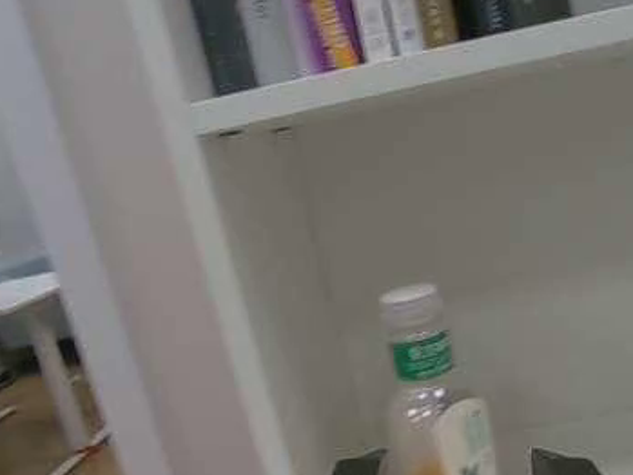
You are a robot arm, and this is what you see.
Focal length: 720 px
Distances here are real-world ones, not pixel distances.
How far is the spot at pixel 594,86 located from the spot at pixel 236,407? Roughly is fine. Don't use digits.
=> forty-three centimetres
What's the camera depth reading for the spot at pixel 49,436? Roughly is fine. Don't use digits.
=> three hundred thirty-five centimetres
I need to know: is the spot at pixel 624,211 nearer the camera than the spot at pixel 236,407 is?
=> yes
Camera-to-spot at pixel 314,200 range? Roughly is fine. Don't use digits.
=> sixty-four centimetres
